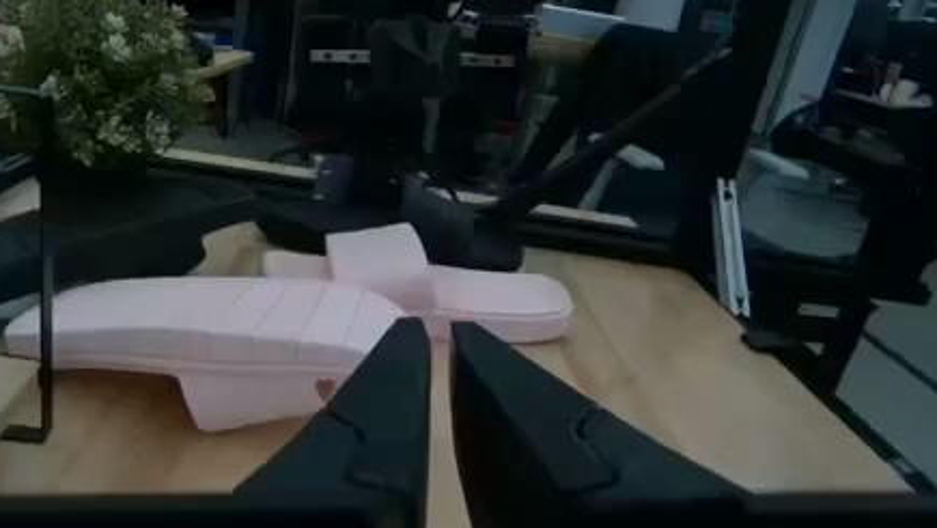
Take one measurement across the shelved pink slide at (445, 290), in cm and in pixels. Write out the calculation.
Real size ≈ 20.1 cm
Opposite edges: (327, 246), (563, 335)
Apparent size = √((563 − 327)² + (335 − 246)²) = 252 px
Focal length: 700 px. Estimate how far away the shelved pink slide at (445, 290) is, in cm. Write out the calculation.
Depth = focal length × real size ÷ apparent size = 700 × 20.1 ÷ 252 = 55.8 cm
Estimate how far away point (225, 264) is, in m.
0.613
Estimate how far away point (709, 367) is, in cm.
56.2
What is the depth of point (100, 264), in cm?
46.4
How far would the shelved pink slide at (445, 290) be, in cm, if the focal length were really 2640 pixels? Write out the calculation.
Depth = focal length × real size ÷ apparent size = 2640 × 20.1 ÷ 252 = 210.6 cm
